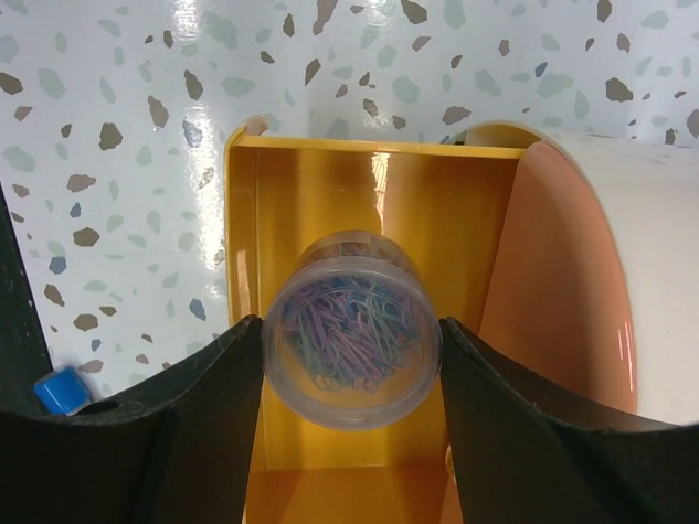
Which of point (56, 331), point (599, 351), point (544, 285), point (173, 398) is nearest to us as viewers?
point (173, 398)

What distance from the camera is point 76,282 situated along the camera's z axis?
0.335 m

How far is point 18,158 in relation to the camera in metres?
0.304

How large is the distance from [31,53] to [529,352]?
34.5cm

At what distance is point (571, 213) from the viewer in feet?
0.414

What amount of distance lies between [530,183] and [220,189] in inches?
9.29

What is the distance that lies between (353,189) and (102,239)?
210 millimetres

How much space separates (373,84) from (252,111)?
0.087 meters

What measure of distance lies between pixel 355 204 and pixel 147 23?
189mm

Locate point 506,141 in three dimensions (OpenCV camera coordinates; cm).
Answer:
(6.4, -4.9, 17.5)

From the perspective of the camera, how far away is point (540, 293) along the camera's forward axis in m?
0.138

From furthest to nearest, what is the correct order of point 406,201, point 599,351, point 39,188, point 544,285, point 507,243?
point 39,188 > point 406,201 > point 507,243 > point 544,285 > point 599,351

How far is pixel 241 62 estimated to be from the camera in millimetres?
295

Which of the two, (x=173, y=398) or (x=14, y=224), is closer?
(x=173, y=398)

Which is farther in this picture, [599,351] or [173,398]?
[599,351]

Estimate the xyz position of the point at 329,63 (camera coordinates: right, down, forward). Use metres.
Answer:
(-0.014, -0.136, 0.299)

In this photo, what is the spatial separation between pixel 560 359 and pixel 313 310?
0.076m

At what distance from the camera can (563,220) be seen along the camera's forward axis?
12.8cm

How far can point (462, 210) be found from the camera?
0.235 metres

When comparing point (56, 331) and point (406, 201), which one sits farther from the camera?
point (56, 331)

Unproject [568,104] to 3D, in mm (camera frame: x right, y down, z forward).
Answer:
(162, -117, 318)

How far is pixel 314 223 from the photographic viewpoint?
240 mm

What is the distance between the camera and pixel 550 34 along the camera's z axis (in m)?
0.302
